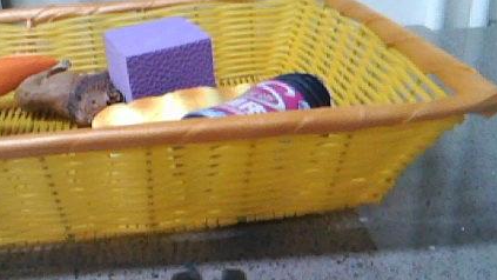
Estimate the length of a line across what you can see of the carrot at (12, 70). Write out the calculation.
Physical span ≈ 2.6 cm
Endpoints: (10, 55), (16, 89)
Apparent span = √((16 − 10)² + (89 − 55)²) = 35 px
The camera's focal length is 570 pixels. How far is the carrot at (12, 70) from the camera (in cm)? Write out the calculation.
Distance = focal length × physical span / apparent span = 570 × 2.6 / 35 = 42.3 cm
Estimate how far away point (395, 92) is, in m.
0.29
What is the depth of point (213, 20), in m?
0.47
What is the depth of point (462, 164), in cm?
34.3
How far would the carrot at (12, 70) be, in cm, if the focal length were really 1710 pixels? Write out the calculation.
Distance = focal length × physical span / apparent span = 1710 × 2.6 / 35 = 127.0 cm
